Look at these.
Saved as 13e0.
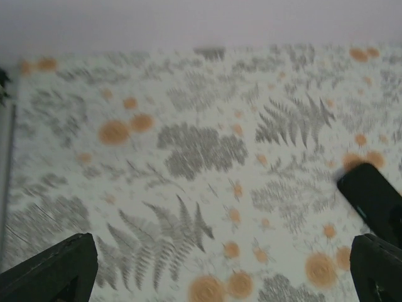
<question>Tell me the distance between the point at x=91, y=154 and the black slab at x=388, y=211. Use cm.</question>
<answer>Estimated: 41.8 centimetres.</answer>
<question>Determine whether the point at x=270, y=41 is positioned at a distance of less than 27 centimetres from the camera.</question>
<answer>no</answer>
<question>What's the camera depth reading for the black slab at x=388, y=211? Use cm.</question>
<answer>Estimated at 36.7 centimetres.</answer>
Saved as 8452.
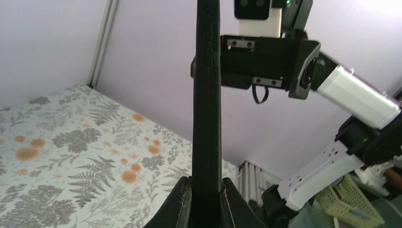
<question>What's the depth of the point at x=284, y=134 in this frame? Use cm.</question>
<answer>Around 80.3 centimetres.</answer>
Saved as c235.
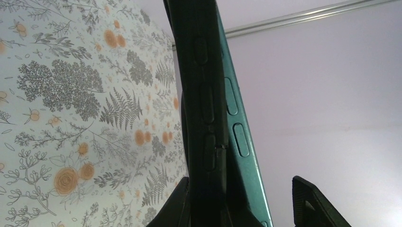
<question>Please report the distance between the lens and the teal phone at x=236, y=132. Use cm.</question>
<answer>6.9 centimetres or so.</answer>
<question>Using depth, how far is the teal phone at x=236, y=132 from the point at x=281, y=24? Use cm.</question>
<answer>approx 83.4 centimetres</answer>
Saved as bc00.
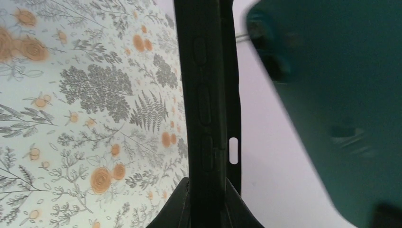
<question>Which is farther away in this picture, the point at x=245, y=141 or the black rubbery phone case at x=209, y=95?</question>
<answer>The point at x=245, y=141 is deeper.</answer>
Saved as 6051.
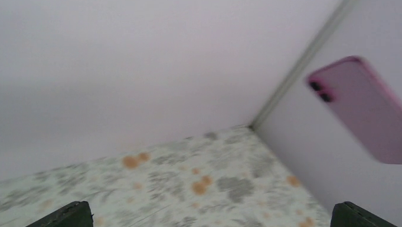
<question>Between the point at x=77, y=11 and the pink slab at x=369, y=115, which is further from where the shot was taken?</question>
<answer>I think the point at x=77, y=11.</answer>
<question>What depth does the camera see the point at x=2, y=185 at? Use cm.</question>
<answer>Roughly 45.5 centimetres from the viewpoint.</answer>
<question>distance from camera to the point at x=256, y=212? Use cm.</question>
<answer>66.0 centimetres, roughly.</answer>
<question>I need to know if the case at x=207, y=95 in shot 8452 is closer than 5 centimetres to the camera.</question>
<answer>no</answer>
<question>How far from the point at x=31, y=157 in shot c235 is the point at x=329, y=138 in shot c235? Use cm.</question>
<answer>The distance is about 81.1 centimetres.</answer>
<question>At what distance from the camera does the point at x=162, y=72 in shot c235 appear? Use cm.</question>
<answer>It's about 69.9 centimetres away.</answer>
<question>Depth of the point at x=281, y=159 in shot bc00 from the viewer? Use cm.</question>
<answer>I'd say 75.3 centimetres.</answer>
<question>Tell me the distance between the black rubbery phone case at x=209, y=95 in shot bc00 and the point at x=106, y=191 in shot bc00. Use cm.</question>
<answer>My estimate is 33.6 centimetres.</answer>
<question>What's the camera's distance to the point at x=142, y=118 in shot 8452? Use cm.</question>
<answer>About 80.0 centimetres from the camera.</answer>
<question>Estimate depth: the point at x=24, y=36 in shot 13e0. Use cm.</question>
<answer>I'd estimate 40.0 centimetres.</answer>
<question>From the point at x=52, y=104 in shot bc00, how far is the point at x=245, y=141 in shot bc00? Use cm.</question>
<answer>Roughly 65.8 centimetres in a straight line.</answer>
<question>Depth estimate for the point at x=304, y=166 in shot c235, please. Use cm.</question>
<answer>It's roughly 73.4 centimetres from the lens.</answer>
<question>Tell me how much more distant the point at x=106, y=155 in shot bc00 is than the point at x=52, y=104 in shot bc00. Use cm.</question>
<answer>7.1 centimetres farther.</answer>
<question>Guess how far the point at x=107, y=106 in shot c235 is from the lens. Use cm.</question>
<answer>41.8 centimetres from the camera.</answer>
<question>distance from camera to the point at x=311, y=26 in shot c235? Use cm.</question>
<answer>Maybe 75.0 centimetres.</answer>
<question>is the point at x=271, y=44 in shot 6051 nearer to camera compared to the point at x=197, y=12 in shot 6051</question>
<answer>no</answer>
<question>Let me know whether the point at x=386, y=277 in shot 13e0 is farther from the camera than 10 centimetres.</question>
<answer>no</answer>
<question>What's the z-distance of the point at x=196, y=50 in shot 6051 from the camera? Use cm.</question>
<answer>About 52.3 centimetres.</answer>
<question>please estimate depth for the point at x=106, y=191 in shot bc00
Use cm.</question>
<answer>32.7 centimetres, roughly.</answer>
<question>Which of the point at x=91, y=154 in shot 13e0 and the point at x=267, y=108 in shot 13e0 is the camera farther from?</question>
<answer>I think the point at x=267, y=108 in shot 13e0.</answer>
